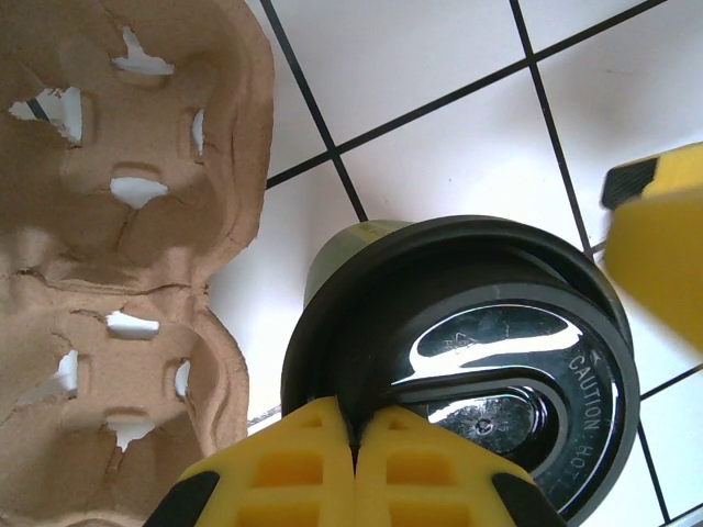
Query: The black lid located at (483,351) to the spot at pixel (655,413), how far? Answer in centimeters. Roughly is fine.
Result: 24 cm
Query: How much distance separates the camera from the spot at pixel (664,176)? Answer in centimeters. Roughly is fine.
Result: 15 cm
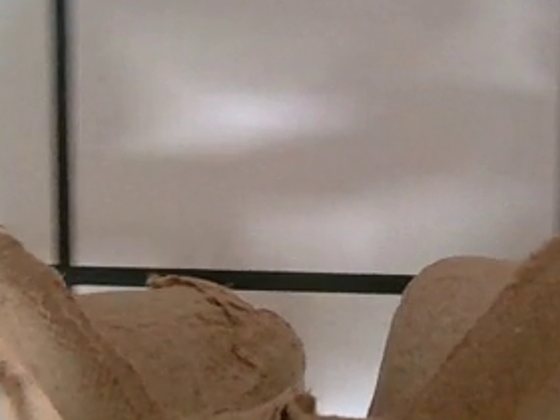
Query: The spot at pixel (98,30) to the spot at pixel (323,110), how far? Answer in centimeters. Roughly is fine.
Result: 5 cm
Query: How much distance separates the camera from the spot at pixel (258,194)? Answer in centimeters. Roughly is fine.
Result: 15 cm
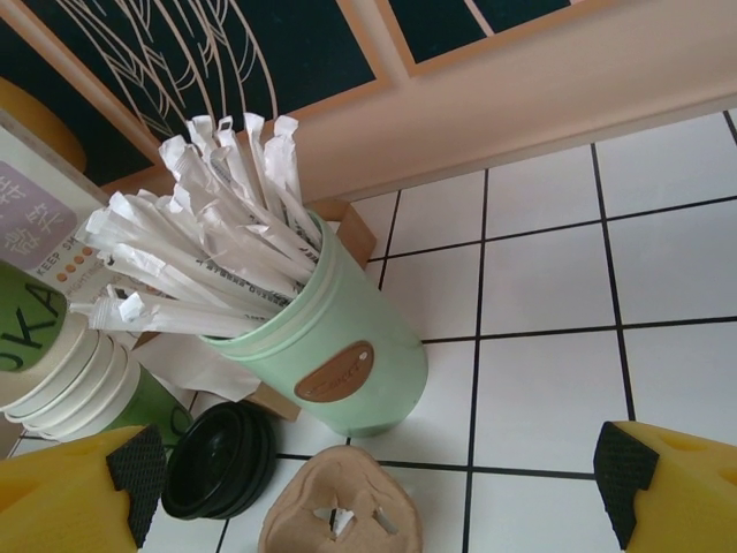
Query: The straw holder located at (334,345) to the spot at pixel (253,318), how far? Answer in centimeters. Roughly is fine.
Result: 5 cm
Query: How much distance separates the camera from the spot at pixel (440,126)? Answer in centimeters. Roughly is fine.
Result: 48 cm
